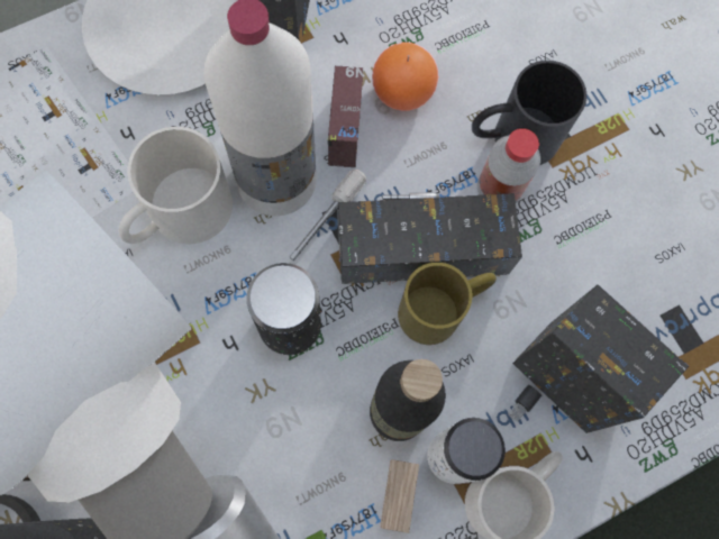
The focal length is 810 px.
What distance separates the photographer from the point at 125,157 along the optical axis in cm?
89.1

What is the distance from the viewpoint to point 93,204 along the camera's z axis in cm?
87.4

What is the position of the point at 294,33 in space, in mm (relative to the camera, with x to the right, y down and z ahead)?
(-71, -261, 889)

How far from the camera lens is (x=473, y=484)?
30.97 inches

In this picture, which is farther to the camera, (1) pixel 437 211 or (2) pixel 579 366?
(1) pixel 437 211

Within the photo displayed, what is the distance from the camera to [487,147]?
2.977ft

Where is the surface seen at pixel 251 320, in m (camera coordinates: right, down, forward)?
(-0.114, 0.054, 0.845)

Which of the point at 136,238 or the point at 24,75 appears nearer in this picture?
the point at 136,238

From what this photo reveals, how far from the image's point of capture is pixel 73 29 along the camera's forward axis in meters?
0.93

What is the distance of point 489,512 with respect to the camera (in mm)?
795

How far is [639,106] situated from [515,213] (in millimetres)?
239

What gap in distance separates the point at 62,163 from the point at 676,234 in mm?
681

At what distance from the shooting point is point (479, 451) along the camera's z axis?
2.240 ft

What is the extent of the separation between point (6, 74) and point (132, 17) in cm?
15.6

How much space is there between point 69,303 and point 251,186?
49.3cm

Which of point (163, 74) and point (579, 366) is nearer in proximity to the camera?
point (579, 366)

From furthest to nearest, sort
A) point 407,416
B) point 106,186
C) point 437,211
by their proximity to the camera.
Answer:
point 106,186, point 437,211, point 407,416

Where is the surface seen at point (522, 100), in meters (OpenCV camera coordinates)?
(0.183, -0.189, 0.900)

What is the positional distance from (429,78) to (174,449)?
0.58 m

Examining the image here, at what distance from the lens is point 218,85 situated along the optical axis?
2.118ft

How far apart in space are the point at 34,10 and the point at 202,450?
2.103 ft

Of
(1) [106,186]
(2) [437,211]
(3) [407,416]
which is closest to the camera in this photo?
(3) [407,416]

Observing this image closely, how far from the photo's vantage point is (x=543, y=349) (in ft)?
2.41
